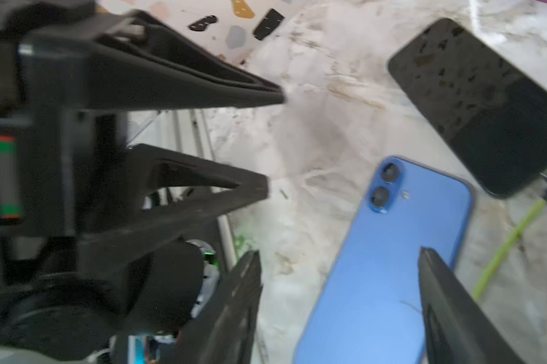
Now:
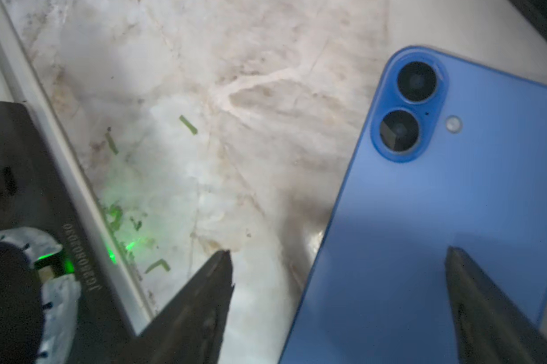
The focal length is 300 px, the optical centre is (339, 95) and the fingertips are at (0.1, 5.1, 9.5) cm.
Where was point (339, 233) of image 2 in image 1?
[346, 250]
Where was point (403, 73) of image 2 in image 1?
[384, 168]
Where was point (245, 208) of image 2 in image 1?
[304, 239]
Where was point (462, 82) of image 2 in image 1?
[411, 173]
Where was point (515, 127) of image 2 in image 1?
[433, 196]
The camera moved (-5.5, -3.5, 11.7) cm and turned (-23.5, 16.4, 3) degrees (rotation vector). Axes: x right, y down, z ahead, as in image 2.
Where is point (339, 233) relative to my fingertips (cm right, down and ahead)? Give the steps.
Same point in image 1: (346, 250)
Lens distortion: small
Corrected for the turn = (346, 250) rotated by (23.5, -16.4, -3) degrees = (266, 118)
Disparity in y = 118 - 233 = -115 px
Pixels from centre = 118 - 95 = 23 px
Depth = (focal length * move down - pixels from centre * move ahead) / disparity = (300 * (-3.5) - 23 * 11.7) / (-115) = (-1050 - 269.1) / (-115) = -1319.1 / (-115) = 11.5 cm
Right of the camera: about 0.0 cm
Down from the camera: about 4.9 cm
Offset = (right, down, depth) - fingertips = (0.0, 4.9, 11.5) - (0.1, 5.1, 9.5) = (-0.1, -0.2, 2.0) cm
Would the fingertips close on that exact spot? no
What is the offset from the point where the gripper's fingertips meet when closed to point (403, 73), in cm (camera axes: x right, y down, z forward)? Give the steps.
Same point in image 1: (384, 168)
Lens distortion: small
Corrected for the turn = (384, 168) rotated by (23.5, -16.4, -3) degrees = (297, 42)
Disparity in x = 297 - 403 = -106 px
Pixels from centre = 297 - 339 = -42 px
Depth = (focal length * move right - pixels from centre * move ahead) / disparity = (300 * (-5.5) - (-42) * 11.7) / (-106) = (-1650 - (-491.4)) / (-106) = -1158.6 / (-106) = 10.9 cm
Right of the camera = (x - centre x) * depth / focal length = (403 - 339) * 10.9 / 300 = 2.3 cm
Down from the camera = (y - centre y) * depth / focal length = (73 - 95) * 10.9 / 300 = -0.8 cm
Offset = (right, down, depth) - fingertips = (2.3, -0.8, 10.9) - (0.1, 5.1, 9.5) = (2.2, -5.9, 1.4) cm
Would the fingertips close on that exact spot? no
